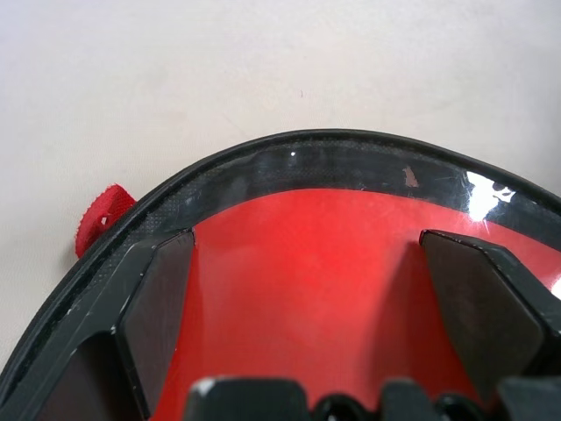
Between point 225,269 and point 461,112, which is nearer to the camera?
point 225,269

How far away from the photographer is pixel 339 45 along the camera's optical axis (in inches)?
7.17

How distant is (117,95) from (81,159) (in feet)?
0.126

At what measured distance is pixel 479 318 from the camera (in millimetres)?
75

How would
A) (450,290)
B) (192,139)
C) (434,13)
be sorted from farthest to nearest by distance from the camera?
(434,13) → (192,139) → (450,290)

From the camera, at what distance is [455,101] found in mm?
162

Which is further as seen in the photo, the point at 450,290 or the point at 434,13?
the point at 434,13

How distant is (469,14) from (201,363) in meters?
0.228

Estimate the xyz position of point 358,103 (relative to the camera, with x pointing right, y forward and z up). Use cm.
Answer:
(3.6, 15.8, 5.0)

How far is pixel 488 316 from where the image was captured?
72mm

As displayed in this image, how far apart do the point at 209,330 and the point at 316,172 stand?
0.062 m

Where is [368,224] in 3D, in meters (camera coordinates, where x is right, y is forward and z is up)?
(0.028, 0.112, -0.004)

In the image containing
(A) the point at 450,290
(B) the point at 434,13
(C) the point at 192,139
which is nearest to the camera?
(A) the point at 450,290

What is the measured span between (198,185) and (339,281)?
5.4 cm

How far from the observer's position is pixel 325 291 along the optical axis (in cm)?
10.0

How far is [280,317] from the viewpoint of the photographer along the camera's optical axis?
0.096 metres

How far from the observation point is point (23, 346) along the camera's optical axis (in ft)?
0.257

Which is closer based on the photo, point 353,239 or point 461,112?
point 353,239

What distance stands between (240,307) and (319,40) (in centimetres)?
14.9

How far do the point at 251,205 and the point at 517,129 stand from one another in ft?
0.418

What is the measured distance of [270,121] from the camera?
149mm

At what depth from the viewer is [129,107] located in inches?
5.85

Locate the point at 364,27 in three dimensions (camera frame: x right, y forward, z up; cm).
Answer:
(4.6, 18.9, 10.2)
